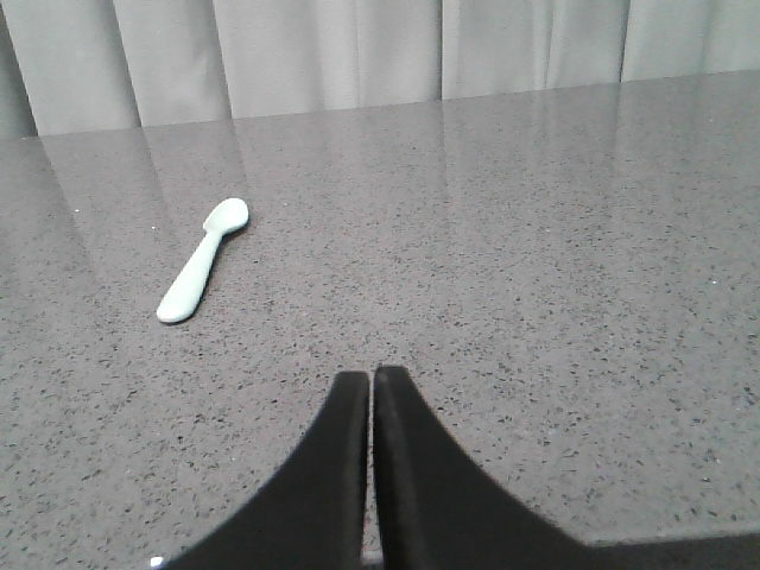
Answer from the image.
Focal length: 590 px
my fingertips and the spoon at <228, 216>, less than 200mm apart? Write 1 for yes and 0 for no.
0
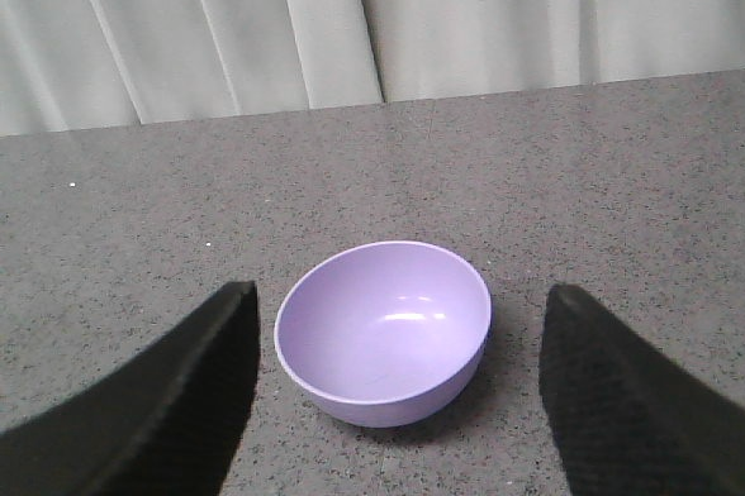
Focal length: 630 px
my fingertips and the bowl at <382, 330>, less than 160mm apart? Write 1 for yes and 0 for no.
0
